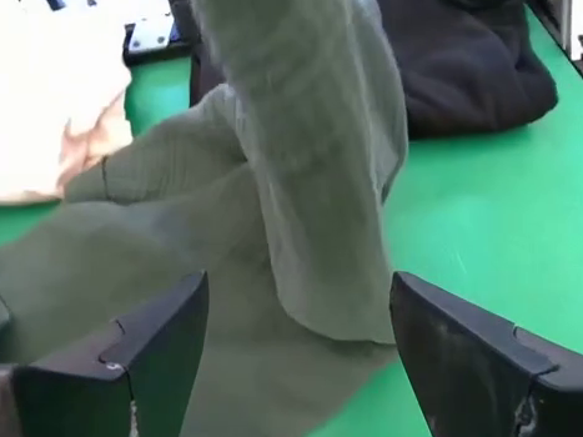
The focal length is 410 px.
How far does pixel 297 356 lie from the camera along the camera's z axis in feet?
0.831

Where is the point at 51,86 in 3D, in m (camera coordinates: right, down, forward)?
(-0.215, -0.119, 0.343)

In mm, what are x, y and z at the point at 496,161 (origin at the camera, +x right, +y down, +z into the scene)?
(163, -46, 341)

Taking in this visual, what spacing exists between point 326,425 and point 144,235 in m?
0.173

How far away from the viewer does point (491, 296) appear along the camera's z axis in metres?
0.278

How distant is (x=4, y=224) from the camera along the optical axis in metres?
0.355

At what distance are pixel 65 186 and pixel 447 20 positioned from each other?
1.224ft

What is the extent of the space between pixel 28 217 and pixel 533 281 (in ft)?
1.366

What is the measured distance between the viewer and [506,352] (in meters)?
0.066

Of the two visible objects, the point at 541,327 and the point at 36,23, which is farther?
the point at 36,23

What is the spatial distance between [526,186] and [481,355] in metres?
0.297

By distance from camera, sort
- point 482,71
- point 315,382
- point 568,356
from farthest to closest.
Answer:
point 482,71, point 315,382, point 568,356

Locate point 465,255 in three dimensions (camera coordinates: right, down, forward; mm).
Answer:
(121, 26, 297)

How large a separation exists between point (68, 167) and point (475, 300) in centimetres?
33.9

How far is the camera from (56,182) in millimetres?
338

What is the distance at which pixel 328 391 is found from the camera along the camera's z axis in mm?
247

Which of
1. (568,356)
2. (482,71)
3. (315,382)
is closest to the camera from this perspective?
(568,356)

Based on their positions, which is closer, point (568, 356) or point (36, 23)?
point (568, 356)

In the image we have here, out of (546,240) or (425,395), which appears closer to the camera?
(425,395)

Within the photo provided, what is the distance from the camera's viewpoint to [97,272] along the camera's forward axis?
275 millimetres

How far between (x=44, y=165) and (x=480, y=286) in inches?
14.08

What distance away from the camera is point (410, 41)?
0.388 m

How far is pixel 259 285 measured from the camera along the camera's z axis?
0.888ft
